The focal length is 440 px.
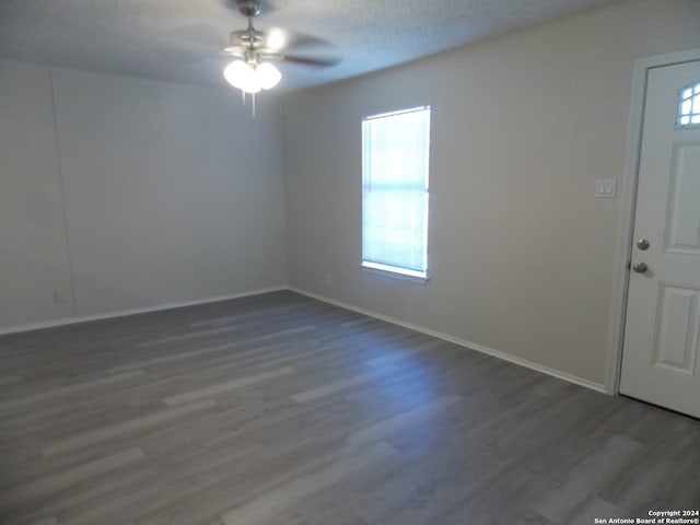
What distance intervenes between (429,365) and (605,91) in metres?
2.27

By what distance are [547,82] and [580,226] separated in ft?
3.46

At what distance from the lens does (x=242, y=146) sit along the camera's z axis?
18.2ft

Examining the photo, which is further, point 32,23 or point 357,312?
point 357,312

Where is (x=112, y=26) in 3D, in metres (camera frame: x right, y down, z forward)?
(-1.67, -1.65, 3.10)

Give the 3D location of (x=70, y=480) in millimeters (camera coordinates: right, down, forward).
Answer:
(-1350, 1054, 2133)

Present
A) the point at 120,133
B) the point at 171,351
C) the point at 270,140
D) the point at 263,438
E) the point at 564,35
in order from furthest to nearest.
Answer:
the point at 270,140 > the point at 120,133 > the point at 171,351 > the point at 564,35 > the point at 263,438

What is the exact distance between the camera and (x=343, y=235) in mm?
5148

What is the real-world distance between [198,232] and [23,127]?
1935mm

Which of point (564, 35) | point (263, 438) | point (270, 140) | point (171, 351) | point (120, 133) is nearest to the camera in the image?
point (263, 438)

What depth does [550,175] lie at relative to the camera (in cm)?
319

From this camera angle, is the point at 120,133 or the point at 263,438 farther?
the point at 120,133

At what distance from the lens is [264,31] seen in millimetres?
3188

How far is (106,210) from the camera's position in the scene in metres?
4.70

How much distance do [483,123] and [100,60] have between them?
11.3 feet

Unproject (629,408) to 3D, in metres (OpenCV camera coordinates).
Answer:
(1.78, 0.93, 2.81)

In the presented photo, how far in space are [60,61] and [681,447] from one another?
18.2ft

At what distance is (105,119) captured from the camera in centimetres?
459

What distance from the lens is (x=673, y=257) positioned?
2.69 meters

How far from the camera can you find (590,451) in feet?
7.72

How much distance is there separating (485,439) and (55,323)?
4.32 metres

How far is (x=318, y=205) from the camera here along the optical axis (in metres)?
5.45
